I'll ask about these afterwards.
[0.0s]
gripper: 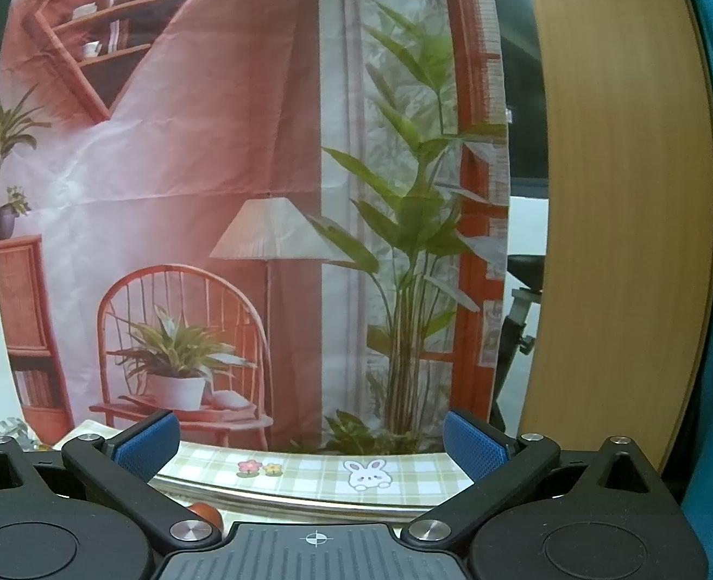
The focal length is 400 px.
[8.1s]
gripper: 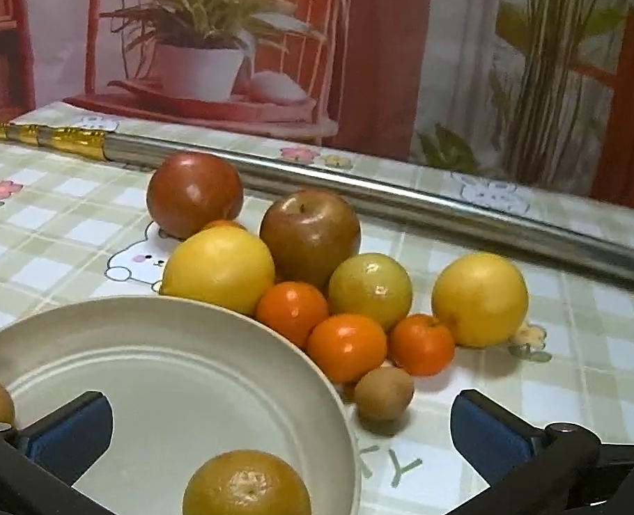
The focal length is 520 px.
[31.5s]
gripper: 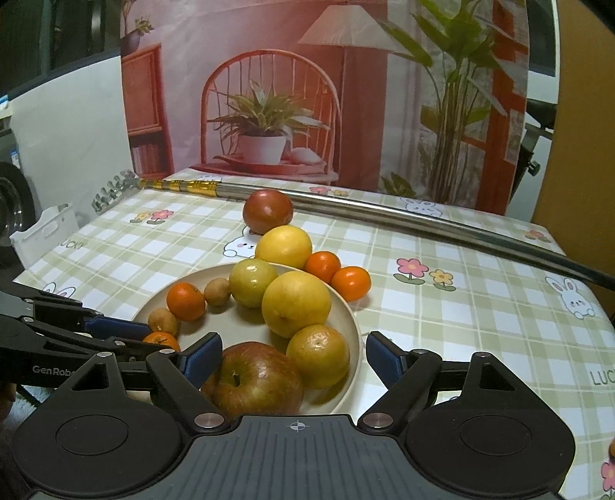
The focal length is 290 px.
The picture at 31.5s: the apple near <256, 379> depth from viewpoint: 14.4 centimeters
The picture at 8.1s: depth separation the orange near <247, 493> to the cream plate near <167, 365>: 11.3 centimeters
